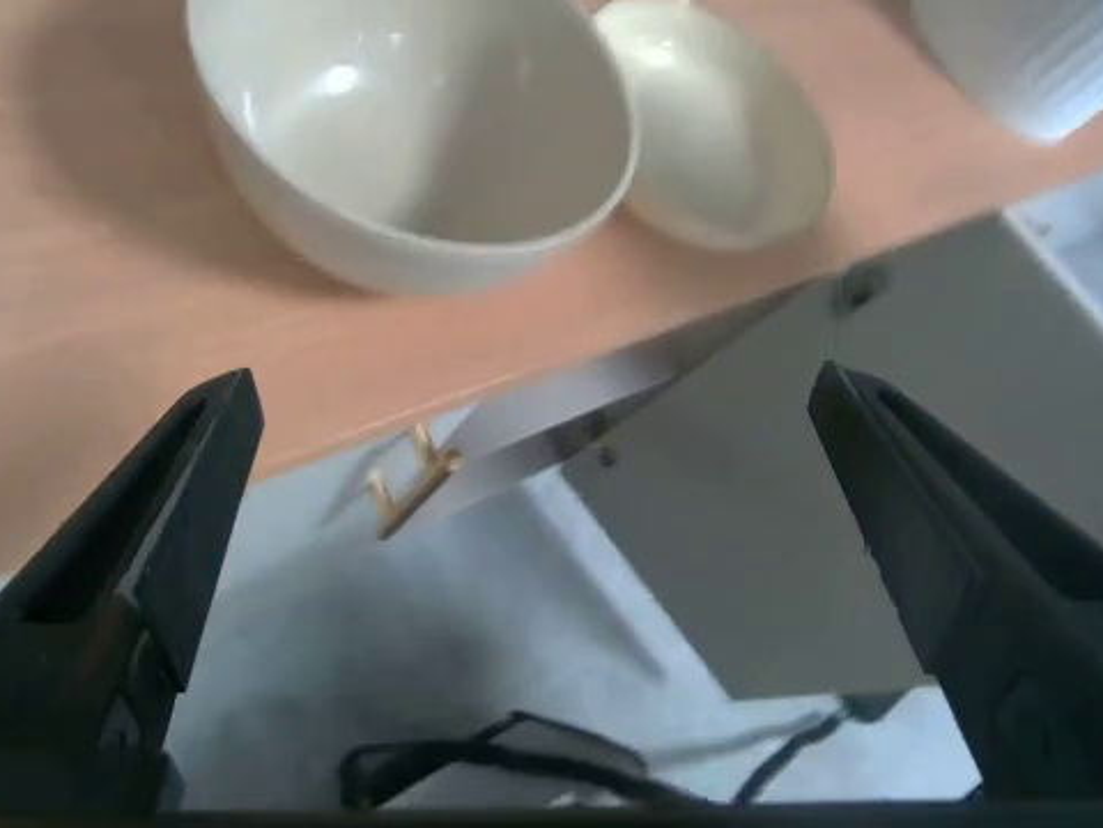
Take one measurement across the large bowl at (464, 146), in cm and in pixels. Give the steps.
Physical size: about 12.4 cm
Endpoints: (221, 146), (635, 146)
Size in pixels = 635 - 221 = 414 px
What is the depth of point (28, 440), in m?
0.194
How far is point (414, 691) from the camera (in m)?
0.968
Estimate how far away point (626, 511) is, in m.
0.946
